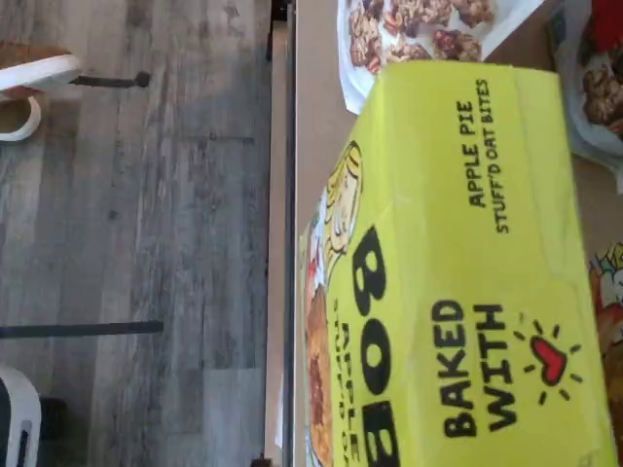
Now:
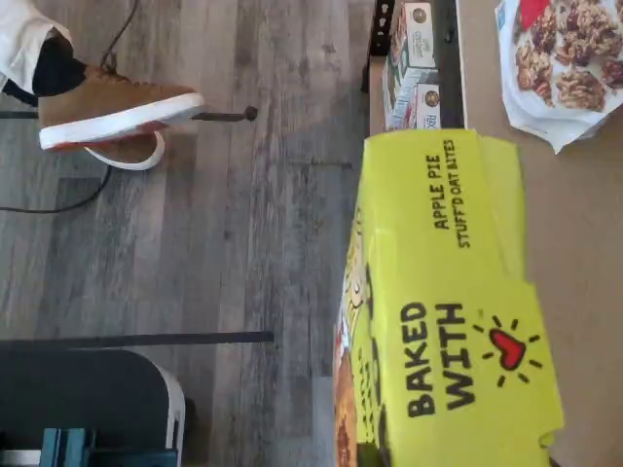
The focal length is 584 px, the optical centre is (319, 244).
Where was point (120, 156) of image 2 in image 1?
out of view
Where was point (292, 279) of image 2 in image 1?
[185, 264]
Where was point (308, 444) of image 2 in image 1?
[197, 441]
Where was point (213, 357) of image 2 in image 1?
[94, 350]
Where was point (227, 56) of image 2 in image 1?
[117, 15]
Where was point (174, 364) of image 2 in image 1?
[49, 358]
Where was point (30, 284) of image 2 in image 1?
out of view
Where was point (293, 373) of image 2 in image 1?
[183, 365]
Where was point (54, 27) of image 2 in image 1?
out of view
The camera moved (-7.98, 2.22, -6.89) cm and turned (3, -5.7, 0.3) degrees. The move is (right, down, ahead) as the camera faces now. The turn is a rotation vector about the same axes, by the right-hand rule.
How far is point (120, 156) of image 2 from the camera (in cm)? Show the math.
In image 1: out of view, so can't triangulate
Estimated depth ≈ 114.2 cm
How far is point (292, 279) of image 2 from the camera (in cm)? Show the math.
In image 1: (185, 264)
Lens distortion: small
Corrected for the turn = (185, 264) rotated by (-3, 5.7, -0.3) degrees = (245, 295)
Parallax in x = 245 − 292 = -47 px
Pixels from centre = 245 − 319 = -74 px
Depth = (focal length × move right − pixels from centre × move ahead) ÷ parallax = (584 × (-7.98) − (-74) × (-6.89)) ÷ (-47) = (-4660.32 − 509.86) ÷ (-47) = -5170.18 ÷ (-47) = 110.0 cm
